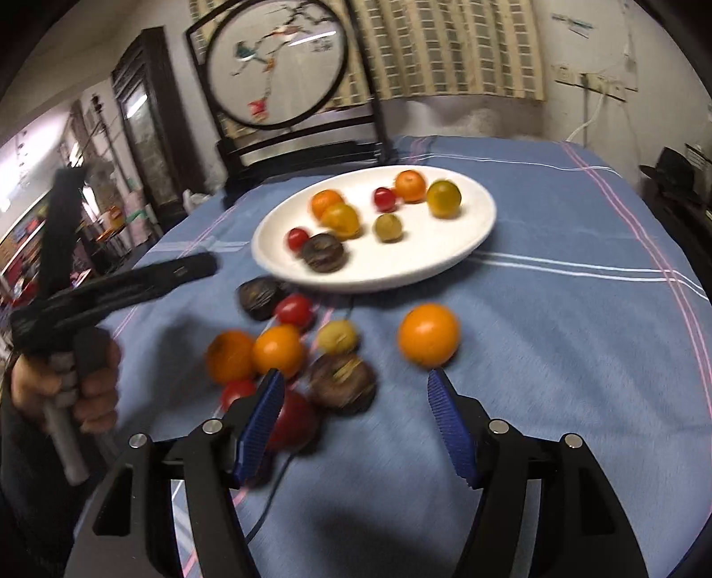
Which is closer: the point at (275, 374), the point at (319, 126)? Reply in plain English.
Answer:
Between the point at (275, 374) and the point at (319, 126), the lens is nearest to the point at (275, 374).
Which lies at the greater depth: the point at (260, 483) or the point at (486, 342)? Reply in plain English.
Answer:
Between the point at (260, 483) and the point at (486, 342), the one lying at greater depth is the point at (486, 342).
Tell me how far it is between the point at (291, 257) and the point at (319, 126). Reply in plain English.
Answer:
From the point at (291, 257) to the point at (319, 126) it is 29.9 cm.
